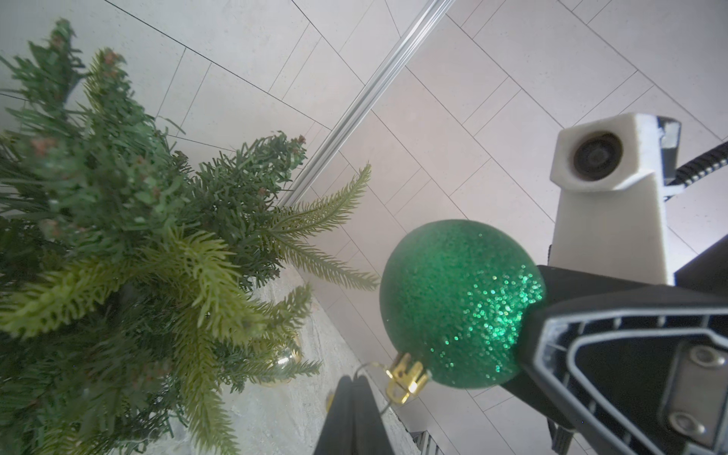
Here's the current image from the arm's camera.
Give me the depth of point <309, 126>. 600 mm.
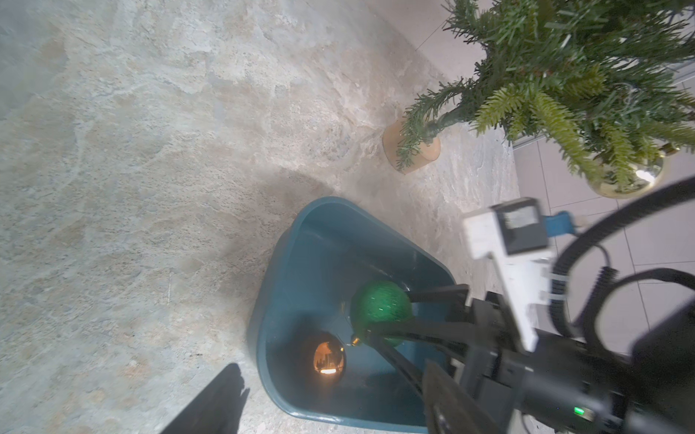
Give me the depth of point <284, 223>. 255 mm.
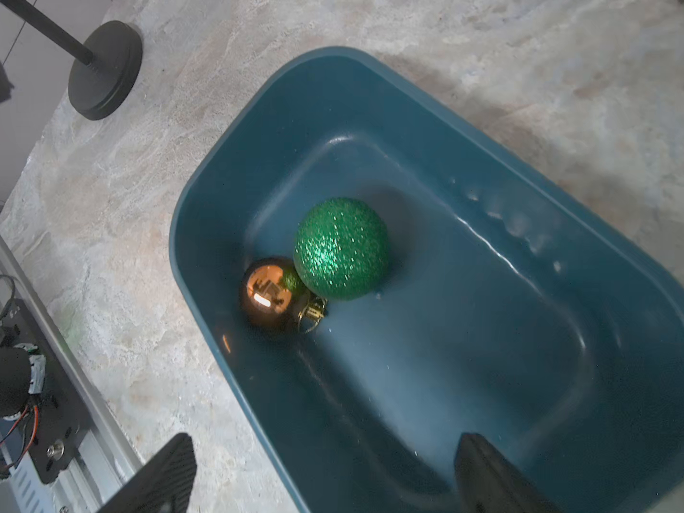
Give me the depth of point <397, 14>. 258 mm.
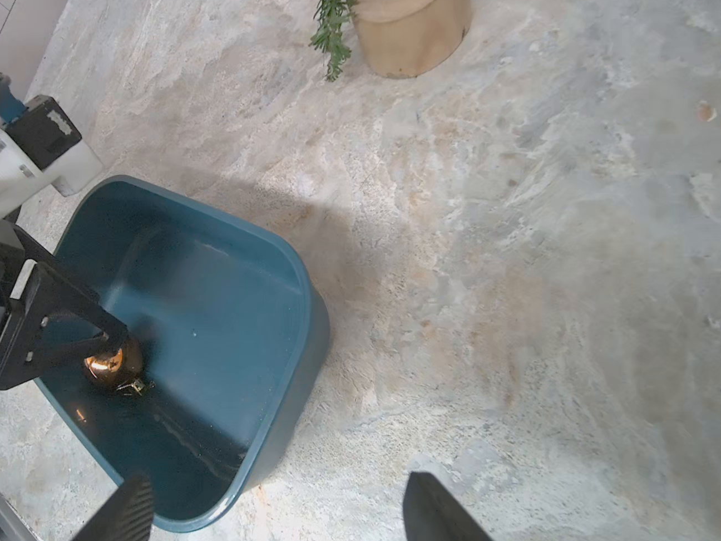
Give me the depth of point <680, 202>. 231 mm.
